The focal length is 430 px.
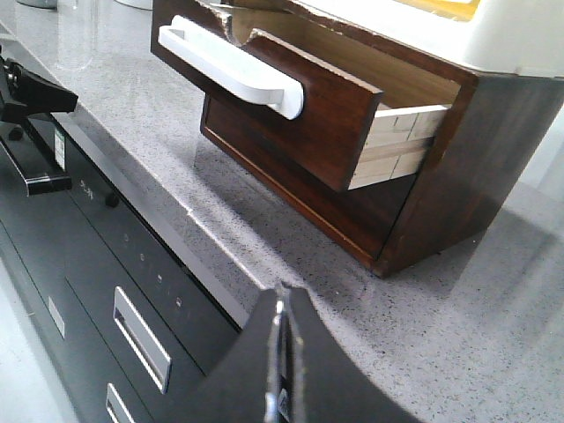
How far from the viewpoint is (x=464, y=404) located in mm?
327

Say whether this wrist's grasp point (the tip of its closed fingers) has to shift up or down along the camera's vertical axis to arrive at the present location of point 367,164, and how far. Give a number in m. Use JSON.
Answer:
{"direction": "up", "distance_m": 0.060}

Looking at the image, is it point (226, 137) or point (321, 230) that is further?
point (226, 137)

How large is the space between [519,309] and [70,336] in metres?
0.829

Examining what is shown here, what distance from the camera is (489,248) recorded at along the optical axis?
1.791ft

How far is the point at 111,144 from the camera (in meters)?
0.558

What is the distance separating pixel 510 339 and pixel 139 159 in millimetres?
439

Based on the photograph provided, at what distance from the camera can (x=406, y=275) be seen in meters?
0.448

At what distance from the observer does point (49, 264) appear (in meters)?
0.901

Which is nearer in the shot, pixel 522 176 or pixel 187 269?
pixel 187 269

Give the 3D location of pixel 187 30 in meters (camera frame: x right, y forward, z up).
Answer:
(-0.096, 0.424, 0.168)

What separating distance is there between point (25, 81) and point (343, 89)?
1.133ft

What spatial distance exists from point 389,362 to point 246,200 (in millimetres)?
237

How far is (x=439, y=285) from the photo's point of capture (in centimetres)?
45.0

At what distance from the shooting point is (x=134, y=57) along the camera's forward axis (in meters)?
0.840

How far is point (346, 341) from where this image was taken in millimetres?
351

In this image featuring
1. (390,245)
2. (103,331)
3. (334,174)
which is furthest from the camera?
(103,331)

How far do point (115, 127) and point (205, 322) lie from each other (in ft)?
0.932

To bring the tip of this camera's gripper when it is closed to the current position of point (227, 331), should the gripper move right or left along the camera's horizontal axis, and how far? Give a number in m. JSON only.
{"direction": "left", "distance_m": 0.061}

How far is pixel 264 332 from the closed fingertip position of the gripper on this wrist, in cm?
3.0

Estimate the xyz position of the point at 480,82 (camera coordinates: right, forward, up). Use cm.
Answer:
(15.0, 33.5, 9.2)

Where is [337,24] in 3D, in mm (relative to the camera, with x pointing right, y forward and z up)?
(49, 412, 169)

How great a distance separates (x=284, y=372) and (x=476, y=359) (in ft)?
1.117

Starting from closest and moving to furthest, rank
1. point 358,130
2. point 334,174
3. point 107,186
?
1. point 358,130
2. point 334,174
3. point 107,186

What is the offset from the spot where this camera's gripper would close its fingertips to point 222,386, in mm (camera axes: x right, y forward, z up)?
(-11, -46, 2)

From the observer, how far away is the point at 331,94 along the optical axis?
307 mm

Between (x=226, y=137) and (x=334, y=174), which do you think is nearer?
(x=334, y=174)
